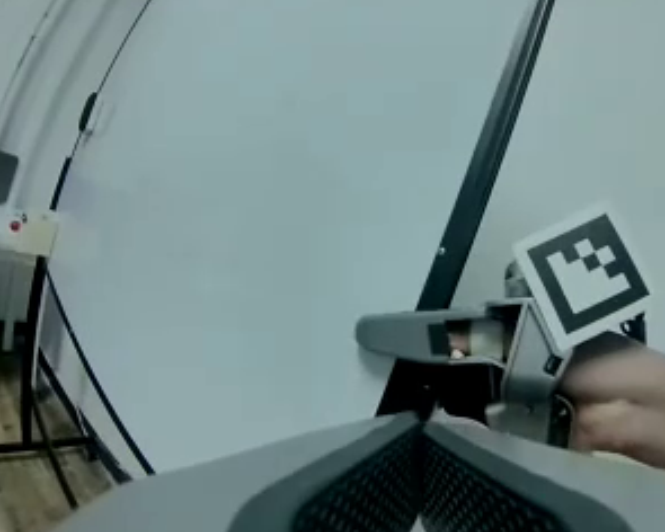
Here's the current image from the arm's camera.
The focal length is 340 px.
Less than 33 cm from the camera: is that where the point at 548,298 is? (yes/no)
Yes
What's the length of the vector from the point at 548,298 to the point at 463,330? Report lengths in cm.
6.0 cm
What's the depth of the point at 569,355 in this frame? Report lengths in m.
0.154 m
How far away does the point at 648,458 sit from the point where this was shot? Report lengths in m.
0.141 m
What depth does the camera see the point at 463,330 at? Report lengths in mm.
205 mm
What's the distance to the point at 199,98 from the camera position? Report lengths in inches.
23.7 in
